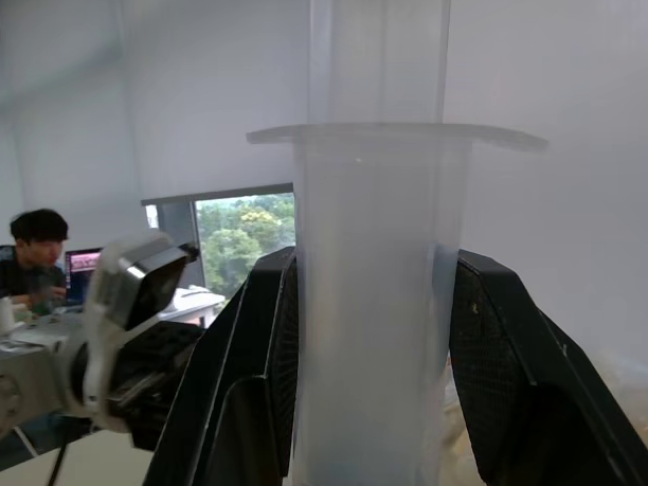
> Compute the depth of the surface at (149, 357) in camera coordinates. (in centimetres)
Close to 21.8 cm.
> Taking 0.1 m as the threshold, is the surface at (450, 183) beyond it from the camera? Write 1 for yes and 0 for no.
0
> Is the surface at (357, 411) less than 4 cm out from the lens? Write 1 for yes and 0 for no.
0
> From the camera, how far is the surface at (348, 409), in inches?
I'd estimate 3.6 in.
